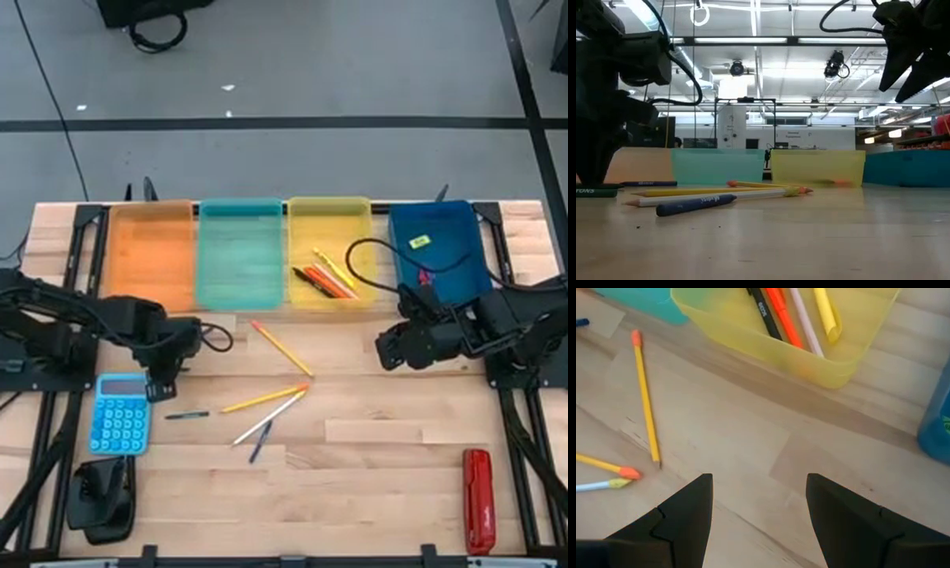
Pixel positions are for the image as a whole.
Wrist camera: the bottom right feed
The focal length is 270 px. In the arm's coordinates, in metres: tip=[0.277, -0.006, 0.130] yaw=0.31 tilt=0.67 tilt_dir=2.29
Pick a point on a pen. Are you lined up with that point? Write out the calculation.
Pen: pixel (765, 307)
Where the gripper would land if lowered vertically: (798, 494)
Error right in the image ≈ -0.023 m
Error up in the image ≈ 0.194 m
Image right, in the arm's axes = (cos(yaw), sin(yaw)) = (cos(0.31), sin(0.31)) = (0.952, 0.305)
Image up, in the arm's axes = (-sin(yaw), cos(yaw)) = (-0.305, 0.952)
Move = error right × image right + error up × image up = -0.023 × (0.952, 0.305) + 0.194 × (-0.305, 0.952) = (-0.081, 0.178) m
New position = tip + move = (0.277, -0.006) + (-0.081, 0.178) = (0.196, 0.172) m
Length of the move = √((-0.081)² + 0.178²) = 0.196 m
Lined up (within 0.02 m)? 0.196 ≥ 0.02, so no
